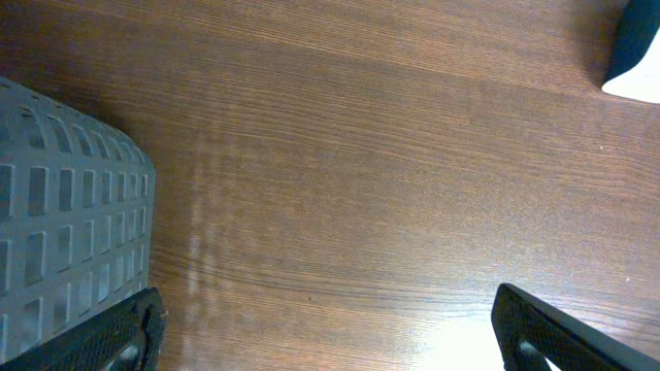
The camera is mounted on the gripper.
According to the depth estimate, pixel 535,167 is 15.2 in from the camera.
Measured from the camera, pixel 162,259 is 14.4 in away.
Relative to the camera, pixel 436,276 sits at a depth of 15.0 in.
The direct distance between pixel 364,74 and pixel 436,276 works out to 9.6 in.
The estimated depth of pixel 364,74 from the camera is 14.8 in.
